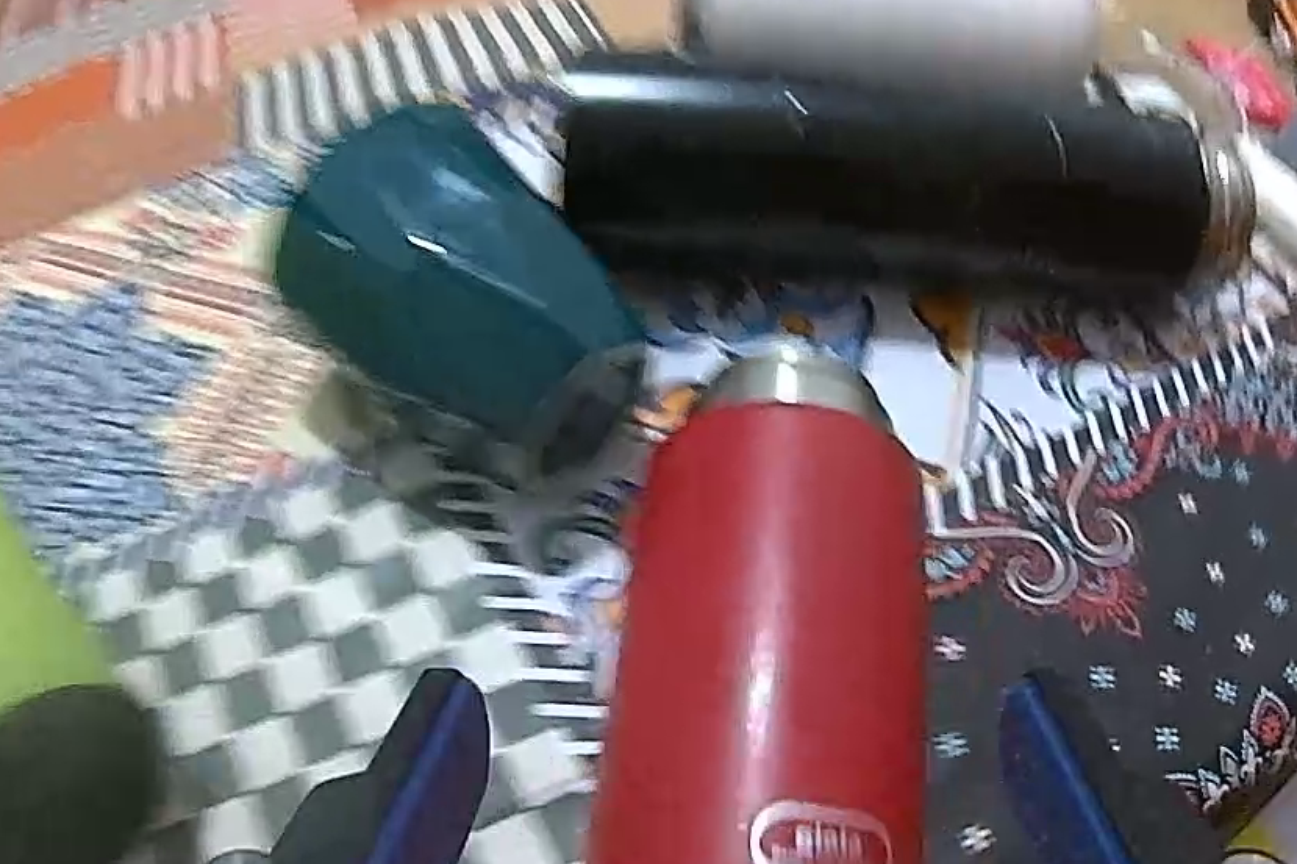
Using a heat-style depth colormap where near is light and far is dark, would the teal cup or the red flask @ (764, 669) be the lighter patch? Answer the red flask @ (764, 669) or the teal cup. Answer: the red flask
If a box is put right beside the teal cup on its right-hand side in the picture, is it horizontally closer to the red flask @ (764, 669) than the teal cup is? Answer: yes
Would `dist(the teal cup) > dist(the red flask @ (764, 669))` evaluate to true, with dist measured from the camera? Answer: yes
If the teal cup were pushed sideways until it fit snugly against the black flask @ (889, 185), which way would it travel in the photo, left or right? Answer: right
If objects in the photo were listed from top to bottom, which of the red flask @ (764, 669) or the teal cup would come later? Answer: the red flask
